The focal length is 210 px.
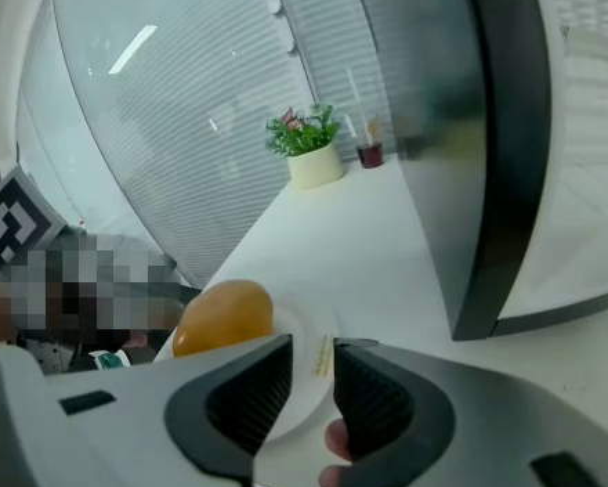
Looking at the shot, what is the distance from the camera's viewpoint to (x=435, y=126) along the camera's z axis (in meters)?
0.088

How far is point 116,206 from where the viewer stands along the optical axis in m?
1.009

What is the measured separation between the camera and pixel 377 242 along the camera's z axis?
0.232 metres

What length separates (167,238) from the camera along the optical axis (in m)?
1.032

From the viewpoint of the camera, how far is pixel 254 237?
34.9cm

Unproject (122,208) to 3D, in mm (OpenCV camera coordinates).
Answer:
(-1075, -196, 998)

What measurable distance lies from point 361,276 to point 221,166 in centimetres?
65.4

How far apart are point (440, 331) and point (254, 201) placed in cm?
69.5

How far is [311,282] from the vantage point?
0.217m

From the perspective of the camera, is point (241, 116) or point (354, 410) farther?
point (241, 116)

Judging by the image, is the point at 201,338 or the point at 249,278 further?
the point at 249,278

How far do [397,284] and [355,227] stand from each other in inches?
4.44

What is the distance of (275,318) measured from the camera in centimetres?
18.8

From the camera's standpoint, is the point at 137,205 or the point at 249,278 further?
the point at 137,205

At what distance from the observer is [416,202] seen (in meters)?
0.216

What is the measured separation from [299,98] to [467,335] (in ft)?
1.903

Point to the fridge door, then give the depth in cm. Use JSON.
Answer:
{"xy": [481, 118], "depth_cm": 4.3}

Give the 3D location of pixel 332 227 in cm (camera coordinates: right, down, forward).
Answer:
(4.0, -2.2, 29.1)
